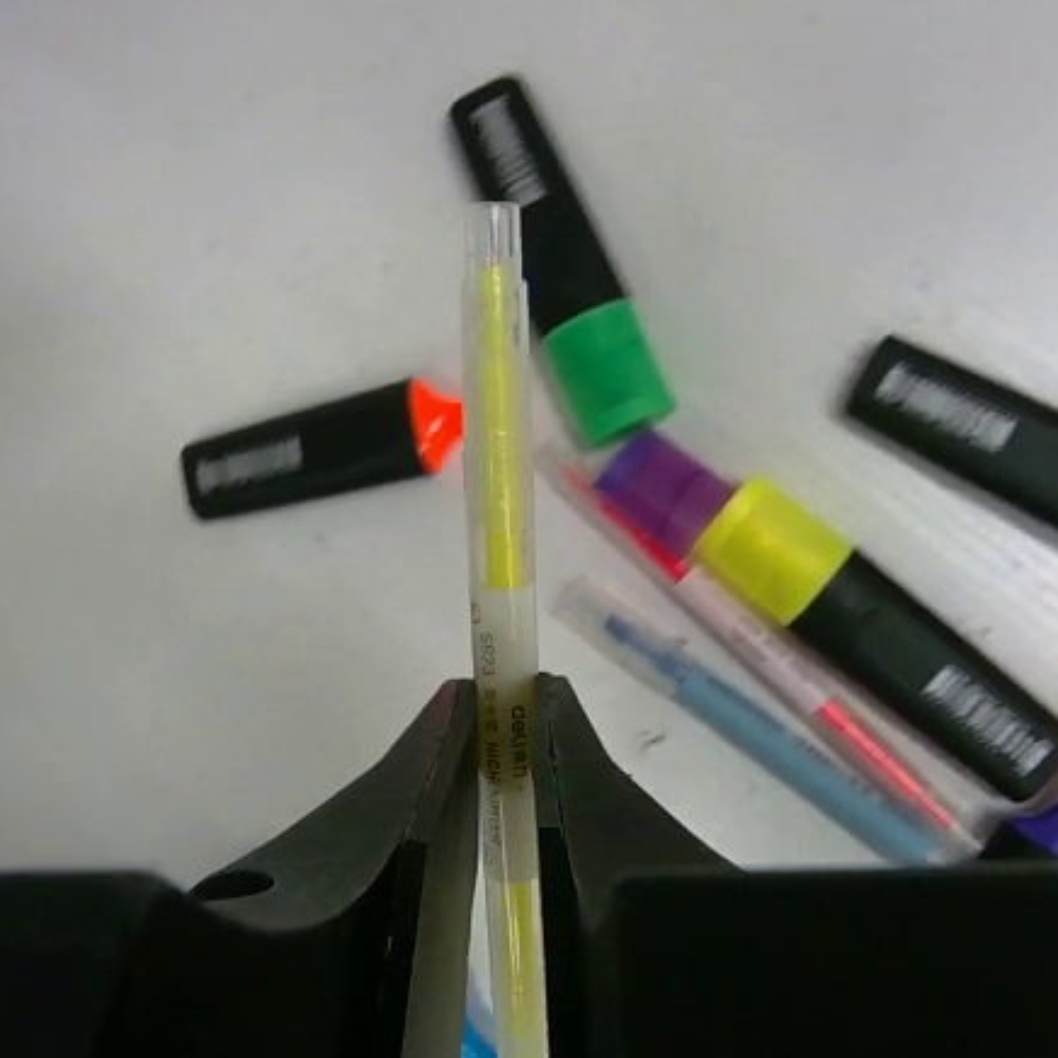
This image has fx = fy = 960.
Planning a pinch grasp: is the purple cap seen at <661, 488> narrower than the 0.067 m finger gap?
Yes.

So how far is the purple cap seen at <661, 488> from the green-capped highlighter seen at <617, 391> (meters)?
0.028 m.

